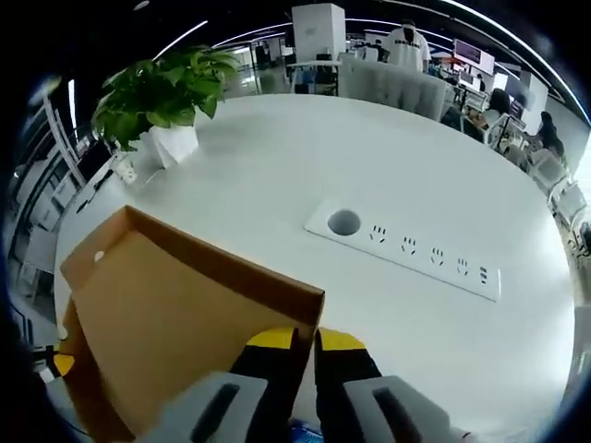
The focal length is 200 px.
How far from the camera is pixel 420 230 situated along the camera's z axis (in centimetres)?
22.9

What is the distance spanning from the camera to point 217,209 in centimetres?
27.7

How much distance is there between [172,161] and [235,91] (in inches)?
206.72

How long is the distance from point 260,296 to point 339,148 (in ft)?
1.050

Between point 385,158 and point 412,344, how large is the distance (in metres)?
0.315

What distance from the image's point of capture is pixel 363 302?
7.27 inches

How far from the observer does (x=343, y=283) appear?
0.198m

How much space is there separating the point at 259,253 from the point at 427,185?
0.291 metres

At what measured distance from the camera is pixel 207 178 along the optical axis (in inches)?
13.04

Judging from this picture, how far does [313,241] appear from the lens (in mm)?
232

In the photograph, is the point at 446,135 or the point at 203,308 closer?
the point at 203,308

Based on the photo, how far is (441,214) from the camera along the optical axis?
0.793 feet

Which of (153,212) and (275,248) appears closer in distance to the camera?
(275,248)

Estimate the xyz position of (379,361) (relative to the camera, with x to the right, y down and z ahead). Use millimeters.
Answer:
(71, 117, 148)

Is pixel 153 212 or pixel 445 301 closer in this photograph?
pixel 445 301

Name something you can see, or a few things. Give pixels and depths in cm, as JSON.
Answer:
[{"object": "table", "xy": [388, 166], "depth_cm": 31.1}, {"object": "lid", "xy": [175, 305], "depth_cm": 16.1}, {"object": "socket panel", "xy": [406, 249], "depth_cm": 21.4}]

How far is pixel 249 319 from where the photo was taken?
146 millimetres

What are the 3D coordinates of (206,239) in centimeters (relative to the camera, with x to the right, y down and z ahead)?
(-13.6, 0.2, 24.6)
